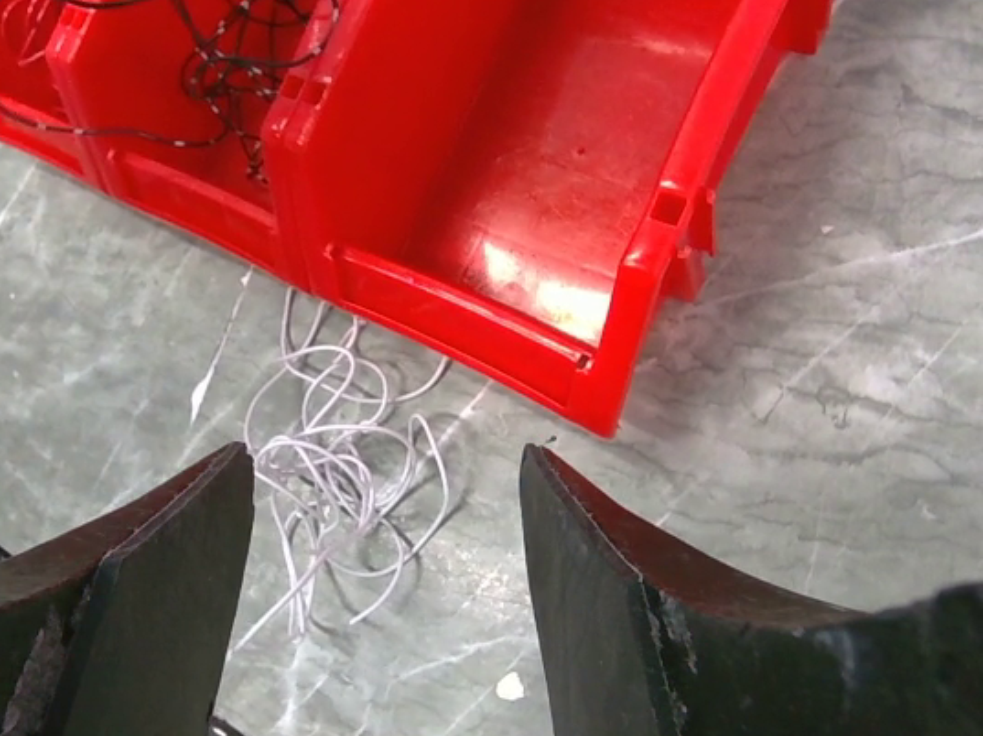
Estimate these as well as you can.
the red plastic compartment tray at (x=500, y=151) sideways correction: 3.8 cm right
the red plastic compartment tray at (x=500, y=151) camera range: 27.4 cm
